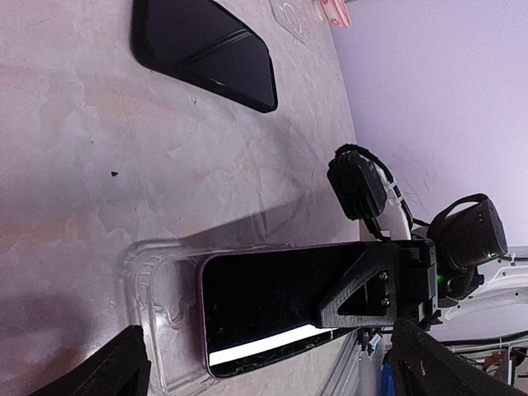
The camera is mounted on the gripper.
Relative to the gripper's fingertips, the black phone near <193, 41> is positioned 2 inches to the left, 4 inches up and 5 inches forward.
